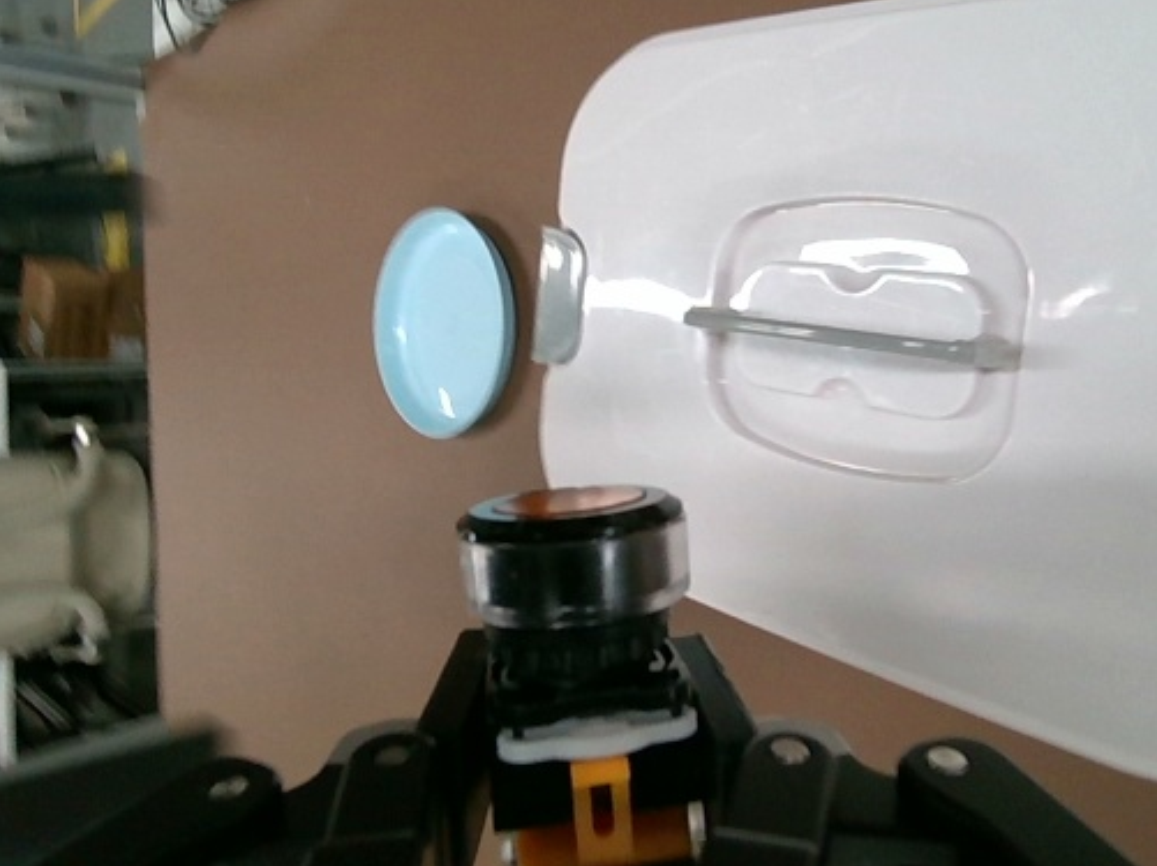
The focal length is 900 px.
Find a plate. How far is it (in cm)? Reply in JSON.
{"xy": [444, 289], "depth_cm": 69.6}
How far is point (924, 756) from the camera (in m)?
0.111
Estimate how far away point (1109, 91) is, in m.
0.258
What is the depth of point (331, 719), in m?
0.852
